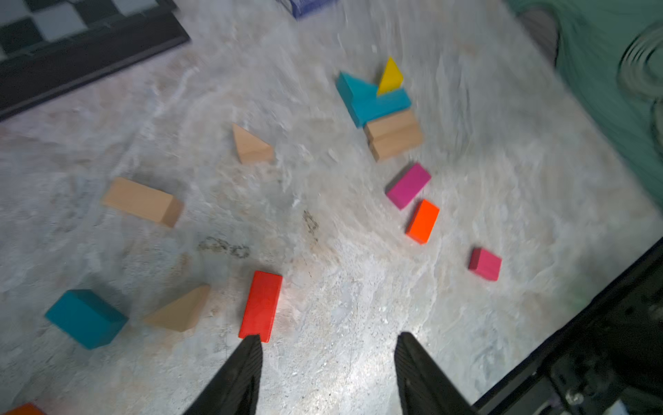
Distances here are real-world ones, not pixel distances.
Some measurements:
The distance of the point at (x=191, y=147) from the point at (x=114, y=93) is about 11.5 centimetres.
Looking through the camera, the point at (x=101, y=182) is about 25.7 centimetres away.
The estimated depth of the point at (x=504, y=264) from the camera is 30.9 centimetres.
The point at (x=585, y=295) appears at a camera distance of 31.7 centimetres.
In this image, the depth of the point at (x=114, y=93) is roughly 28.5 centimetres.
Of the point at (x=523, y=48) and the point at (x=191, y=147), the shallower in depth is the point at (x=191, y=147).
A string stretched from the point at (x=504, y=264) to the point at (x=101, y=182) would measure 49.9 centimetres.
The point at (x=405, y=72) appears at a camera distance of 36.7 centimetres.
